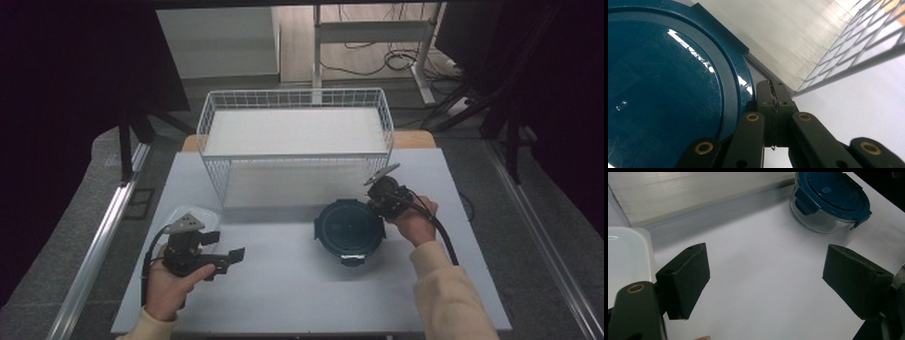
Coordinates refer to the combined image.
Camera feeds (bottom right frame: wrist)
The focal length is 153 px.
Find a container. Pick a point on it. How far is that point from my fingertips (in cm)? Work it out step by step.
Where the fingertips would meet: pixel (763, 249), depth ≈ 10.8 cm
Container: pixel (832, 200), depth ≈ 25.1 cm
Forward = object depth - fingertip depth = 25.1 - 10.8 = 14.3 cm
Right of the fingertips ≈ 12.1 cm
Down from the fingertips ≈ -8.8 cm
Total distance = √(forward² + right² + down²) = √(14.3² + 12.1² + (-8.8)²) = 20.7 cm
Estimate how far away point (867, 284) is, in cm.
7.4
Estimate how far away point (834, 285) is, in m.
0.098
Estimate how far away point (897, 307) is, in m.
0.066
